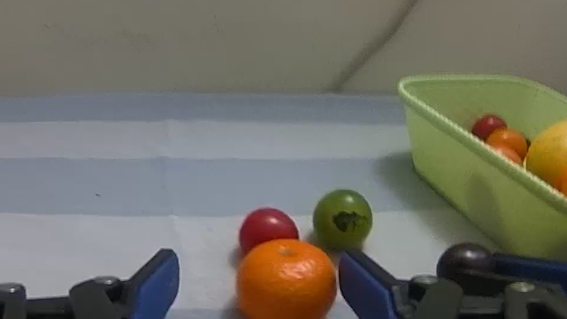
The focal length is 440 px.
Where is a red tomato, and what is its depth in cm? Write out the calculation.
Pixel: (267, 227)
Opposite edges: (239, 236), (292, 219)
Size in pixels = √((292 - 239)² + (236 - 219)²) = 56 px
Physical size ≈ 2.4 cm
Distance = focal length · physical size / size in pixels = 440 · 2.4 / 56 = 18.9 cm
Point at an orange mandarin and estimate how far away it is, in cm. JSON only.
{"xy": [286, 287], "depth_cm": 15.0}
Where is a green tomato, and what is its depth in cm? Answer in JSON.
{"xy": [342, 218], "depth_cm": 19.7}
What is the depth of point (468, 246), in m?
0.17
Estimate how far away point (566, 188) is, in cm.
17.8
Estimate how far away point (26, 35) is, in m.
0.33
